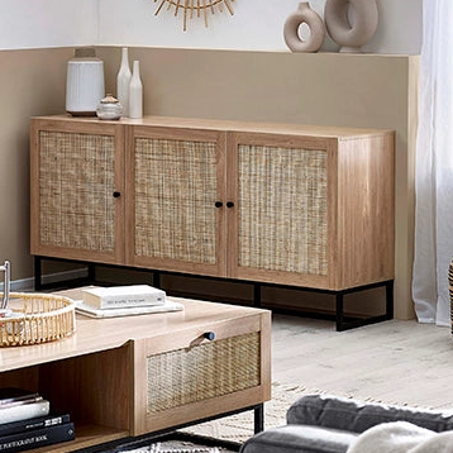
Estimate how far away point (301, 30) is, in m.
7.36
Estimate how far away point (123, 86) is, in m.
7.77
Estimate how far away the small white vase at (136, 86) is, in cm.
773.0
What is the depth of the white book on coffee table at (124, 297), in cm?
481.6
